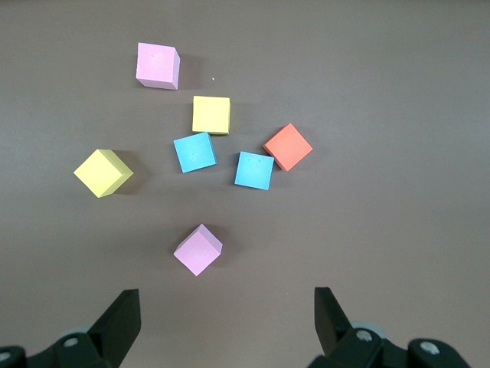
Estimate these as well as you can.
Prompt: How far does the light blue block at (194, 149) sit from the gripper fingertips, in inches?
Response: 15.1 in

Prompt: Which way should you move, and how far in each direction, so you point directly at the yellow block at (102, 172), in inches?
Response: 9.3 in to the left, 1.6 in up

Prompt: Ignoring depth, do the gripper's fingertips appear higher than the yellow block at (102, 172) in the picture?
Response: no

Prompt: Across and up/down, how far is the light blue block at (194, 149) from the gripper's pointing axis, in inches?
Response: 3.0 in to the left, 3.2 in up

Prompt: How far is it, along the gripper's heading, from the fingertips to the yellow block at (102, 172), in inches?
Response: 14.2 in

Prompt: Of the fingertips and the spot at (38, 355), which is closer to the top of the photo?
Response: the fingertips

